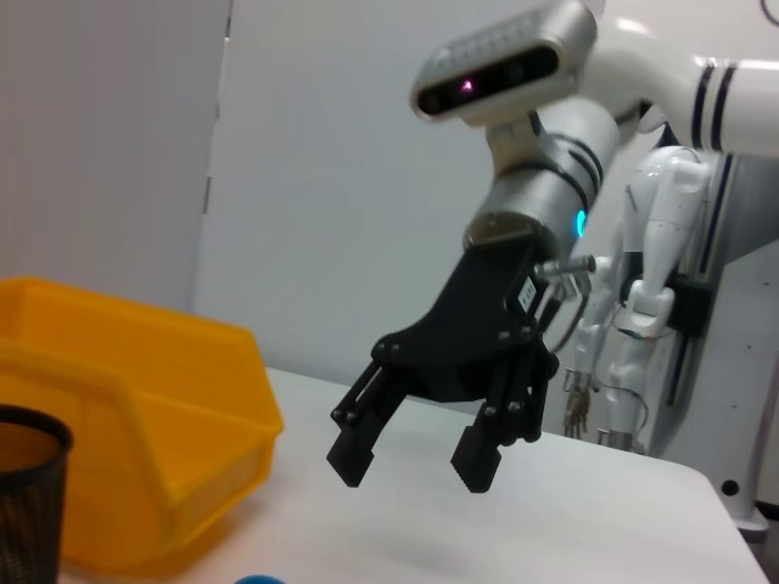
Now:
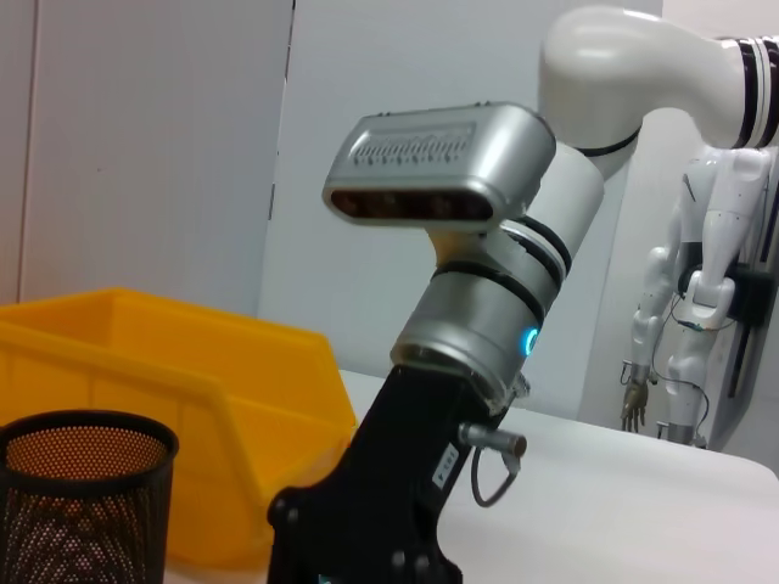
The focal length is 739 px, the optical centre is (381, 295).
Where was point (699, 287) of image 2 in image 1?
[639, 296]
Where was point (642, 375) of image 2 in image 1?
[584, 382]
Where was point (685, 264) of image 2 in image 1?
[627, 274]
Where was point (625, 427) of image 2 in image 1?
[567, 434]
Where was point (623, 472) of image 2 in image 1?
[558, 475]
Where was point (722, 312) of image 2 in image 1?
[662, 321]
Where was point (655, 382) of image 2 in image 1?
[597, 390]
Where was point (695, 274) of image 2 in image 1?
[636, 283]
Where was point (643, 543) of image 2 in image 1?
[574, 546]
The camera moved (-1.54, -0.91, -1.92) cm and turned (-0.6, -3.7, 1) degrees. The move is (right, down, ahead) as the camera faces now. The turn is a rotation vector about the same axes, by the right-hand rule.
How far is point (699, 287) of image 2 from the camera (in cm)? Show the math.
Match in image 1: (639, 296)
Lens distortion: small
With the camera's turn undone = (639, 296) rotated by (0.6, 3.7, -1) degrees = (694, 283)
Shift in x = 694 - 699 = -5 px, too small to triangulate
Estimated depth ~ 185.3 cm
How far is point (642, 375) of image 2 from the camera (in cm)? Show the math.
Match in image 1: (584, 382)
Lens distortion: small
With the camera's turn undone = (584, 382) rotated by (0.6, 3.7, -1) degrees = (638, 372)
Shift in x = 638 - 642 = -4 px, too small to triangulate
Estimated depth ~ 233.8 cm
